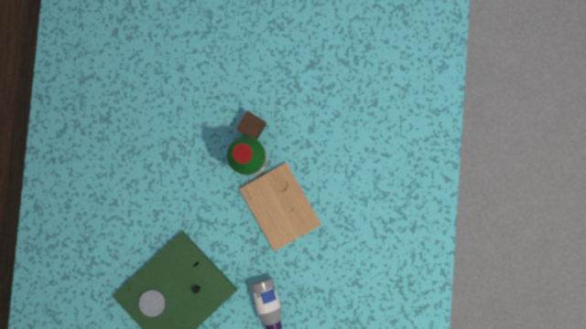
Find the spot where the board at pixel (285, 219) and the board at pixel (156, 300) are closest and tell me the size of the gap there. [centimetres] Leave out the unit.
10.0
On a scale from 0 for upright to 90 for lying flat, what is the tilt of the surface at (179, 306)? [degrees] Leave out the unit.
90
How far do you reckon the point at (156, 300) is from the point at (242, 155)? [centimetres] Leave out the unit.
34.9
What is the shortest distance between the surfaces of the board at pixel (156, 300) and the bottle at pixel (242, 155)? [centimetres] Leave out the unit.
15.7
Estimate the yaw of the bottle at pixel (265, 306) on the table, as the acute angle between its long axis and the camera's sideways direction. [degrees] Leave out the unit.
74
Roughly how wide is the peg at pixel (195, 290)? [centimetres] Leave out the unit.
1.3
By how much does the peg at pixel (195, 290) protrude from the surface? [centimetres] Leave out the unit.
1.3
